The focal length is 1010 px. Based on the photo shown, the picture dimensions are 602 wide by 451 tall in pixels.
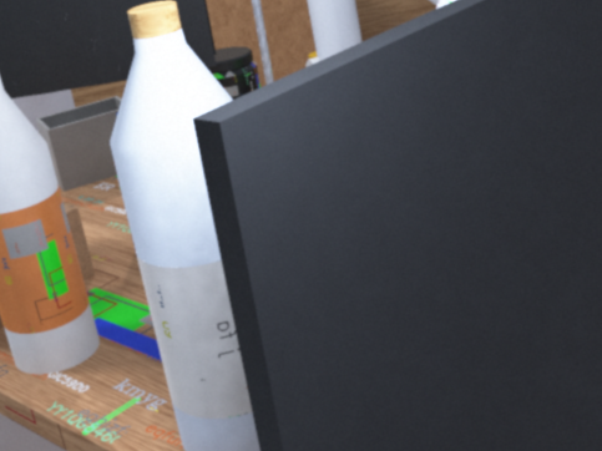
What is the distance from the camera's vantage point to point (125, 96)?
2.050 ft

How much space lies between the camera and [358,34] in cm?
104.1

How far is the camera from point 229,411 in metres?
0.680

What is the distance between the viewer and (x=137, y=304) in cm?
94.8

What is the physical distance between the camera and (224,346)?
0.660 m

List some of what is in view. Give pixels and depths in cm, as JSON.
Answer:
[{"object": "bin", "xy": [81, 142], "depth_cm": 126.4}, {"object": "bottle", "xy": [18, 214], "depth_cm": 79.7}]

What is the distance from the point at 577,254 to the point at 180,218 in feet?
1.062

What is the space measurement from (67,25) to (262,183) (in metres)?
0.642

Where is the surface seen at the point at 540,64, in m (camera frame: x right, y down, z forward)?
(0.160, -0.108, 0.693)

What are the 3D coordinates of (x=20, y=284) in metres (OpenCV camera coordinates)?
(-0.230, 0.049, 0.819)

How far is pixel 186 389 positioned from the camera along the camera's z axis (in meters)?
0.682

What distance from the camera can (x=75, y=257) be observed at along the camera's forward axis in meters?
0.852

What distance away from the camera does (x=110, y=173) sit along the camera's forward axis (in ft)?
4.244

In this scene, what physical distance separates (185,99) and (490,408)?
30.9 cm
